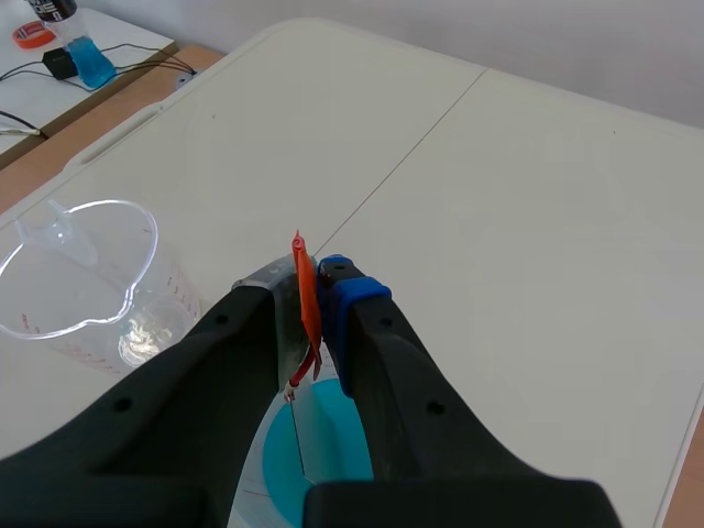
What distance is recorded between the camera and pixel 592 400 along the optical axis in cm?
25.7

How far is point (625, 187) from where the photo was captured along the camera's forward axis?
341mm

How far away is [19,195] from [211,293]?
638mm

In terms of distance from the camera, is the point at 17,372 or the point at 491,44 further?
the point at 491,44

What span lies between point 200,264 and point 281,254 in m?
0.065

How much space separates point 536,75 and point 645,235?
0.331 meters

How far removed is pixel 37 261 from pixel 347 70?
13.47 inches

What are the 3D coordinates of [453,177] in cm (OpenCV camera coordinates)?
(8.0, -7.1, 36.4)

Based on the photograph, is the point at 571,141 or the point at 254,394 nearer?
the point at 254,394

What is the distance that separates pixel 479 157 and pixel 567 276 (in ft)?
0.427

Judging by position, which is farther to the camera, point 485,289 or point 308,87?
point 308,87

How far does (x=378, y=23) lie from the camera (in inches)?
25.24

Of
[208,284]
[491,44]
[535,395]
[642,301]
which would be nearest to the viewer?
[535,395]

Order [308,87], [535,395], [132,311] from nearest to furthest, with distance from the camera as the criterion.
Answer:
[132,311] < [535,395] < [308,87]

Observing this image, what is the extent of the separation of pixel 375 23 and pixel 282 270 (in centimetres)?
64.2

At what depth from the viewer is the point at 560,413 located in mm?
256

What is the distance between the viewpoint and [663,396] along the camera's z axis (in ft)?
0.837

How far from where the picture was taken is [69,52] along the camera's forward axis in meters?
0.832

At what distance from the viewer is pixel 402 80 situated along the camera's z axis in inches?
17.40

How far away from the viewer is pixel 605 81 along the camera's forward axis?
1.678ft

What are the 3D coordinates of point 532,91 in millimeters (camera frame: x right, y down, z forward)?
(169, -165, 413)

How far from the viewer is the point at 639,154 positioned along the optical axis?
358 mm

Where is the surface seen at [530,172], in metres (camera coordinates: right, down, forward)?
(0.144, -0.075, 0.360)
